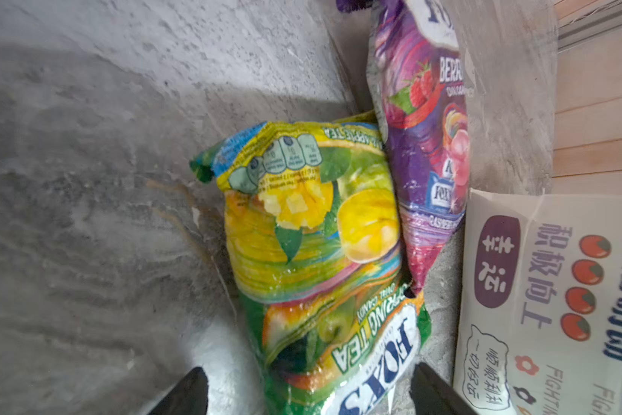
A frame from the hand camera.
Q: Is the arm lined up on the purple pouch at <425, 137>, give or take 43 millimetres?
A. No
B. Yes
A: A
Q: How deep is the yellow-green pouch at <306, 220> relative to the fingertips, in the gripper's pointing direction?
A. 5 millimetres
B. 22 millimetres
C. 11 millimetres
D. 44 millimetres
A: B
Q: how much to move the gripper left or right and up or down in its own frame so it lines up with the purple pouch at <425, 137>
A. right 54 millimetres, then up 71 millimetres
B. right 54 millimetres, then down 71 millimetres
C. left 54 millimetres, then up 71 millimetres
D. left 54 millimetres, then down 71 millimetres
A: A
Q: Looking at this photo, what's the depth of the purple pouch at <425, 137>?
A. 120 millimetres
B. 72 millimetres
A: A
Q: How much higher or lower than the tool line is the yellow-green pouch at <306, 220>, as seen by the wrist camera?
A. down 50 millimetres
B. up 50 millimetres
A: B
